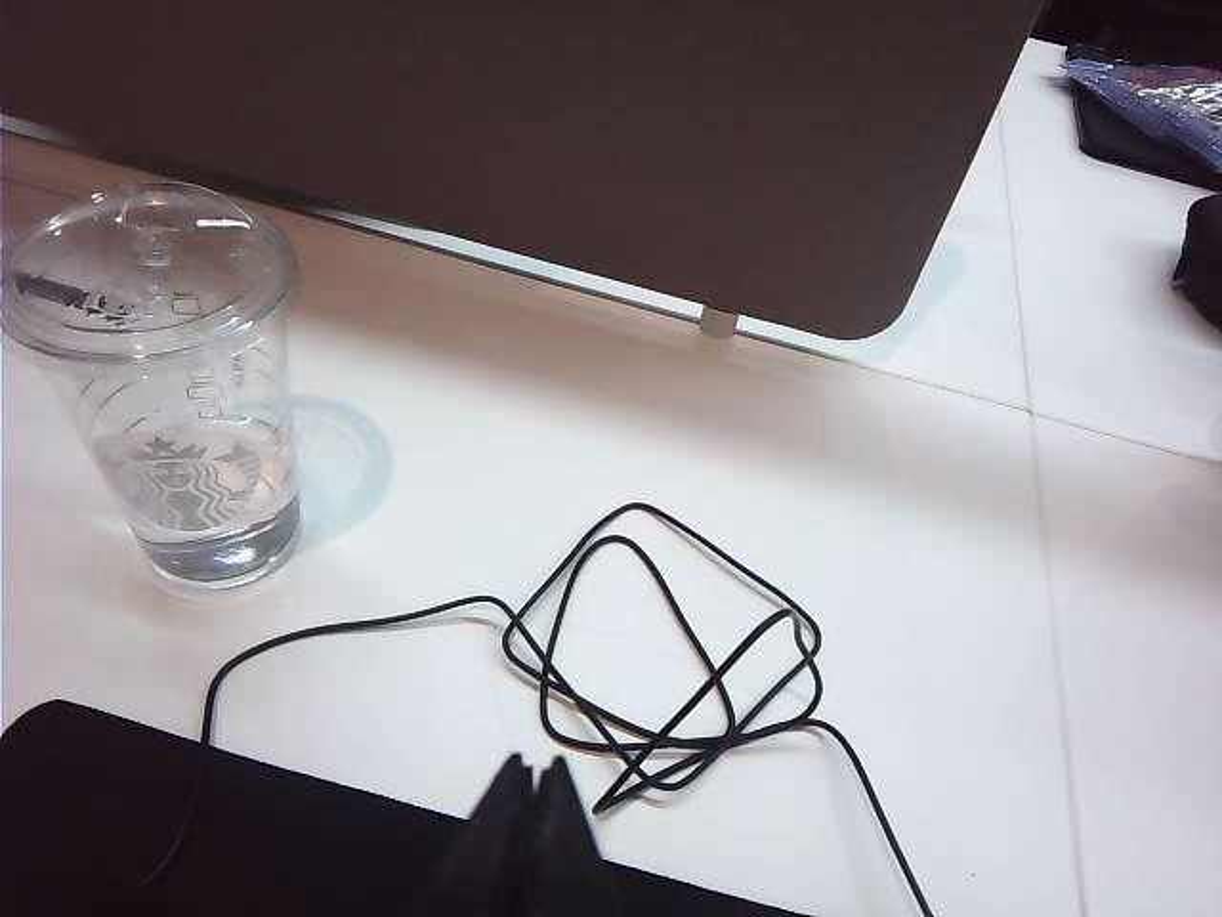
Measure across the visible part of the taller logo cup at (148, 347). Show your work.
Real size ≈ 15.2 cm
Edge pixels: (146, 184), (152, 562)
Size in pixels = √((152 - 146)² + (562 - 184)²) = 378 px
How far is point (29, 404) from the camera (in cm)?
43.5
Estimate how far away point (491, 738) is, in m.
0.346
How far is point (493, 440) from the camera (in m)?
0.461
